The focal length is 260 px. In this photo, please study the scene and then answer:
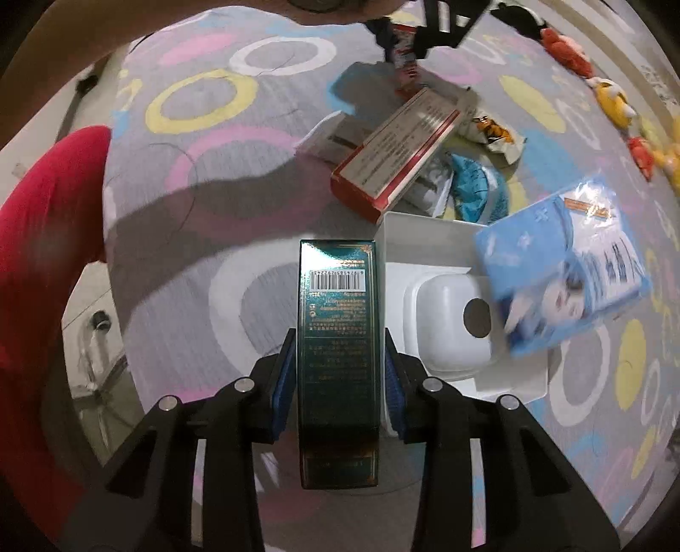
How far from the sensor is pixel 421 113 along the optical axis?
130 millimetres

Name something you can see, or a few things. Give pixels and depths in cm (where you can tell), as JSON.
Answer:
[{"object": "blue booklet", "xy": [565, 268]}, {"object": "red chair", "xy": [38, 221]}, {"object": "blue crumpled wrapper", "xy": [474, 187], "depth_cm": 14.1}, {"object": "white tray box", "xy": [442, 323]}, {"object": "dark green box", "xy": [338, 340]}, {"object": "patterned table", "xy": [204, 204], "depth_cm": 14.6}]

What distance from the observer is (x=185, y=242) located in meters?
0.140

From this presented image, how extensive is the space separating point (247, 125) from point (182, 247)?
0.102 meters

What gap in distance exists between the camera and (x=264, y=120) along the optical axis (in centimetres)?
16.6

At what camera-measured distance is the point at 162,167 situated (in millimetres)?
152

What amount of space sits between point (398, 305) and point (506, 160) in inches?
6.54

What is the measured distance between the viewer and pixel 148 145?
0.516 feet

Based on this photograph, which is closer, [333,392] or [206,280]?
[333,392]

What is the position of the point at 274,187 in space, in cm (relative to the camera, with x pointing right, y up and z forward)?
(-4.0, 5.3, 15.2)

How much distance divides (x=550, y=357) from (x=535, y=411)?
4.2 cm

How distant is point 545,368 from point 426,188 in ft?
0.503

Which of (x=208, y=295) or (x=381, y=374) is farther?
(x=208, y=295)

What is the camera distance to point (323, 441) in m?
0.088

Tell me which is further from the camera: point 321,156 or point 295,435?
point 321,156

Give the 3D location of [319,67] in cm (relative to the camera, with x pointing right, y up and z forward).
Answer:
(-1.8, 19.3, 18.9)

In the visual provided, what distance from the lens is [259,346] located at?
12.9cm

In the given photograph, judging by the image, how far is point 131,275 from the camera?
13.5cm
